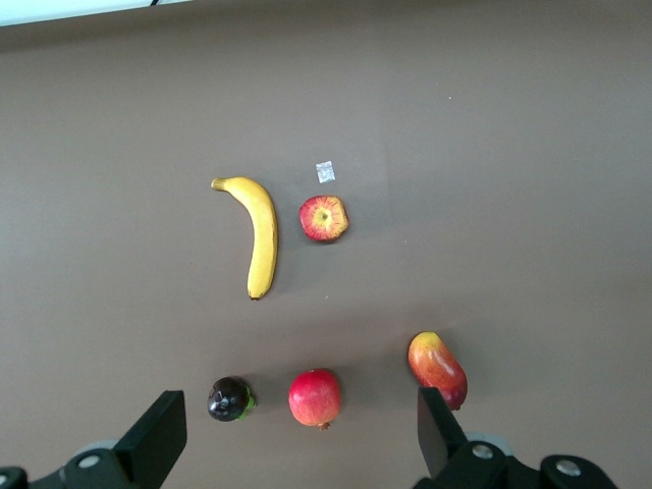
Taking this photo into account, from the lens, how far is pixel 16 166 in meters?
0.608

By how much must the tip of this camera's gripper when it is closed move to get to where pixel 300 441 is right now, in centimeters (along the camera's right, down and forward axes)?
(-3.6, 24.2, 45.5)

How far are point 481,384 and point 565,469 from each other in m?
0.561

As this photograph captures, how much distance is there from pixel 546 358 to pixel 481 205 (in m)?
0.254

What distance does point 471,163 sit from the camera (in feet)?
1.929

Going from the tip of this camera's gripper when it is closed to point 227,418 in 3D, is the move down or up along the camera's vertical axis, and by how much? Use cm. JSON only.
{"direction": "down", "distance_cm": 18.1}

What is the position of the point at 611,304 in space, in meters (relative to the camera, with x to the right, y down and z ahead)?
(0.426, 0.083, 0.590)

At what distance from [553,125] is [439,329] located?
34.8 cm

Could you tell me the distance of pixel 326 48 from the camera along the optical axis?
0.584 metres

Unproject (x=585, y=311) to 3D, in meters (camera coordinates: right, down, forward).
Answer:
(0.387, 0.094, 0.592)

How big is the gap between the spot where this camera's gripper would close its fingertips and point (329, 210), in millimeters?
397

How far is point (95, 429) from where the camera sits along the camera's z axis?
629 mm

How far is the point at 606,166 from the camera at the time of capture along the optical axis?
581 mm

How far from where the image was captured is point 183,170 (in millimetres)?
602

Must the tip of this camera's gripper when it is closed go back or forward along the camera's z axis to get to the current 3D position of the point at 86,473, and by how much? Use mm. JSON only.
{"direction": "back", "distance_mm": 65}

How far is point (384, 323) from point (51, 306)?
52.5 centimetres

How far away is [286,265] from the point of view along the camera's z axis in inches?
23.85

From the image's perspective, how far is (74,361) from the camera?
62.3 cm

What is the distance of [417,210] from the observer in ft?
1.950

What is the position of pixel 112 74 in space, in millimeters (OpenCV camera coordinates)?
(-330, -265, 596)

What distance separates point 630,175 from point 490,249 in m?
0.231

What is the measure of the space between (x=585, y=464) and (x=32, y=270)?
2.444ft
